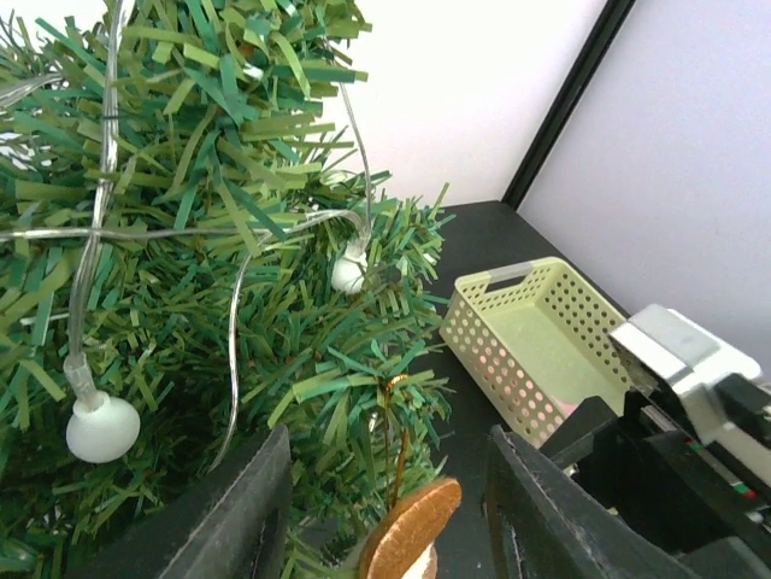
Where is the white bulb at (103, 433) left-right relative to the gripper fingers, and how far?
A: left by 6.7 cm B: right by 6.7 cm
A
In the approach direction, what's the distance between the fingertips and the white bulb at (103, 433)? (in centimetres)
1.2 cm
